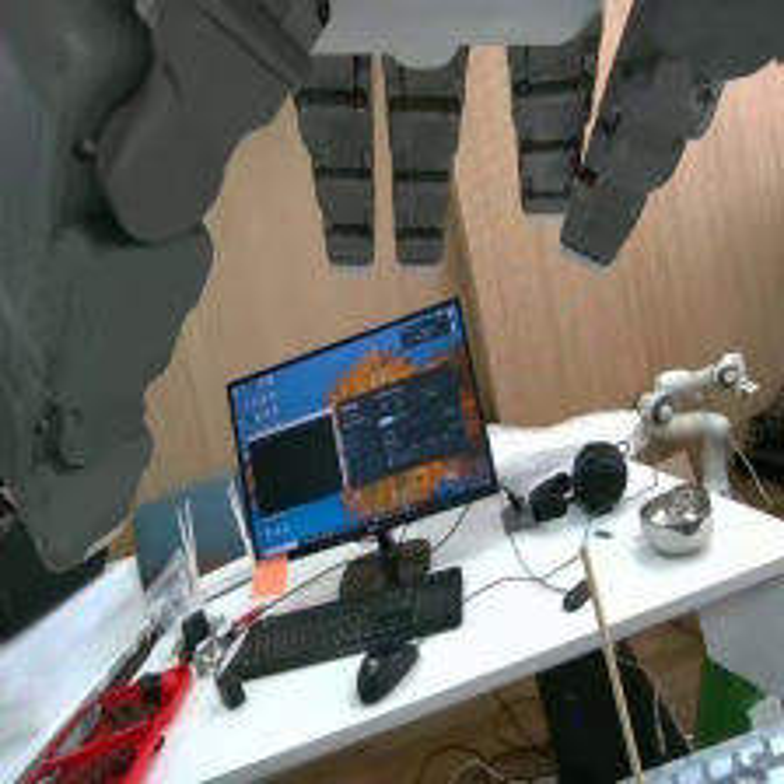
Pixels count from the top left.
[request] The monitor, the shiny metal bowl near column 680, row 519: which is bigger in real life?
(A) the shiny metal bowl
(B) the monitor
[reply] (B)
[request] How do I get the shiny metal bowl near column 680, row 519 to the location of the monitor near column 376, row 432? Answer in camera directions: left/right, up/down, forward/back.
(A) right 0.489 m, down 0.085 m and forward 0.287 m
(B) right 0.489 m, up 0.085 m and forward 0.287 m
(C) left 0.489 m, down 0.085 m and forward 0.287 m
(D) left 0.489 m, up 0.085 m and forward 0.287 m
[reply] (D)
